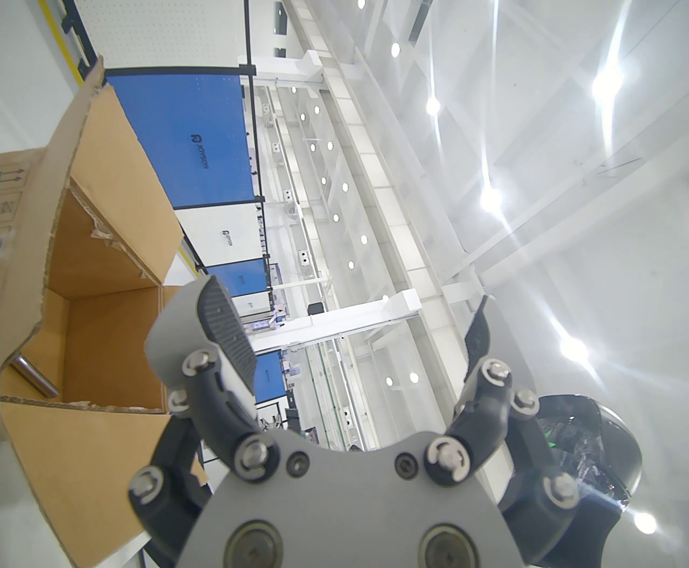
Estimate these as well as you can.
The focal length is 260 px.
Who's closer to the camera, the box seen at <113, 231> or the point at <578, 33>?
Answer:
box seen at <113, 231>
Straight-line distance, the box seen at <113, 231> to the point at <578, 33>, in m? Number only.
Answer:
4.62
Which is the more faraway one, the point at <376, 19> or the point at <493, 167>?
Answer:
point at <376, 19>
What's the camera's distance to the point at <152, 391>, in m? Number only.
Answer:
0.40
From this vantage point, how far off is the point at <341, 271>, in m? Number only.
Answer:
7.27
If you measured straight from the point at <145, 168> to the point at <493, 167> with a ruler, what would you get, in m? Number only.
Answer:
4.87
